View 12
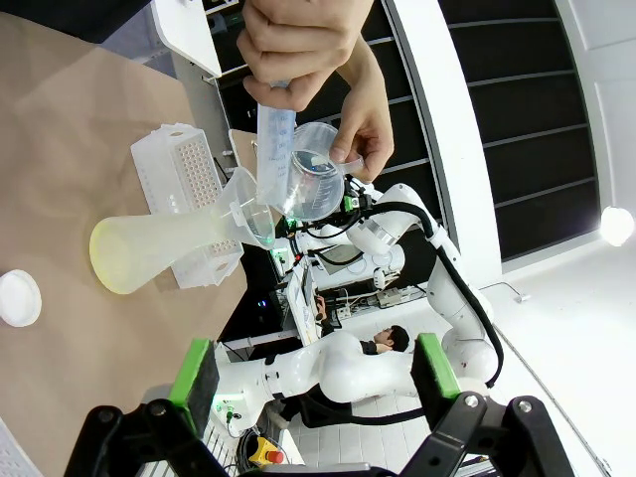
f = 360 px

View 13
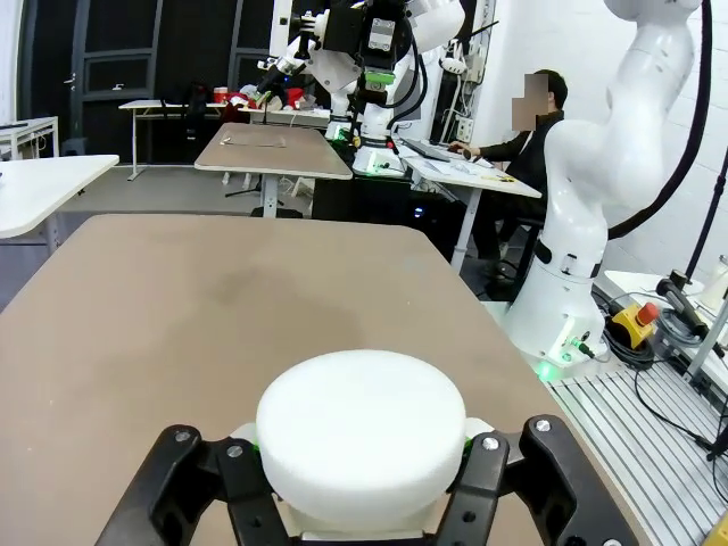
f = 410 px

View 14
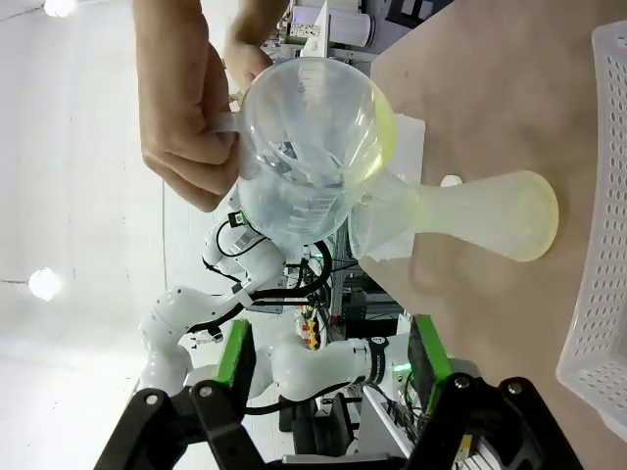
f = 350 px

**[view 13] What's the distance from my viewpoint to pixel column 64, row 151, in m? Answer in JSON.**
{"estimate_m": 3.12}

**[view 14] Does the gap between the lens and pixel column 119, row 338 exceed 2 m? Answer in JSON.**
{"estimate": true}

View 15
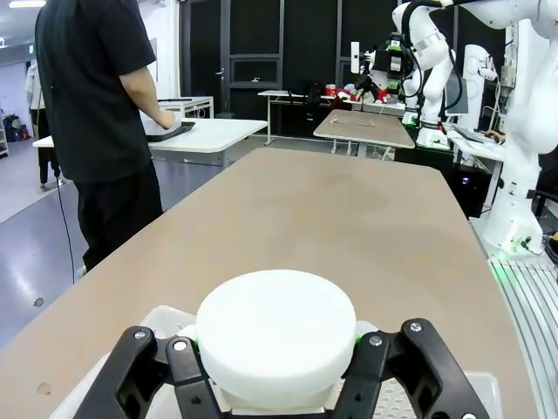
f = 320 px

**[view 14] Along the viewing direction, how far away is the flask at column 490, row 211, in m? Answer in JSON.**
{"estimate_m": 0.32}

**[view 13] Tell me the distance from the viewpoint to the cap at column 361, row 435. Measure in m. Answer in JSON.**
{"estimate_m": 0.09}

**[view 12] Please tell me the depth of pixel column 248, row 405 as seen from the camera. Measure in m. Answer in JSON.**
{"estimate_m": 0.82}

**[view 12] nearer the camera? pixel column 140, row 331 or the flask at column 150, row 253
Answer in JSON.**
{"estimate": "flask at column 150, row 253"}

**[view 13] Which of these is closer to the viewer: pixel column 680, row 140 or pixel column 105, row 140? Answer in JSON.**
{"estimate": "pixel column 680, row 140"}

